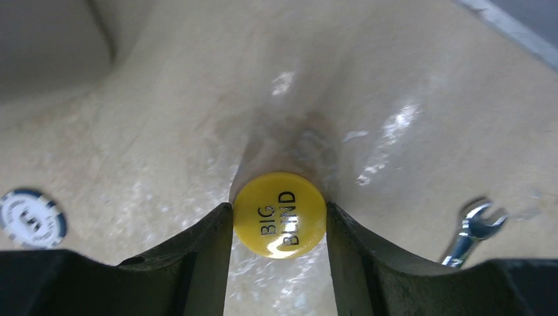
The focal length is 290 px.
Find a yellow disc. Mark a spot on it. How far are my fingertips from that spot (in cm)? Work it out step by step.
Where the fingertips would meet: at (280, 212), depth ≈ 14.8 cm
Yellow disc: at (279, 203), depth ≈ 14.2 cm
Forward = object depth - fingertip depth = 14.2 - 14.8 = -0.6 cm
Right of the fingertips ≈ 0.0 cm
Down from the fingertips ≈ -0.5 cm
Straight-line distance = √(forward² + right² + down²) = √((-0.6)² + 0.0² + (-0.5)²) = 0.8 cm
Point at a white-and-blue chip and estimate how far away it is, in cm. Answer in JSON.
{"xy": [31, 218], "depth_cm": 16.7}
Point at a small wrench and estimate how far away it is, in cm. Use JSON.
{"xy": [479, 228], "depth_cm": 14.8}
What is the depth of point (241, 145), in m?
0.144
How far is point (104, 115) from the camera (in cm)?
14.5
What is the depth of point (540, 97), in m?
0.127
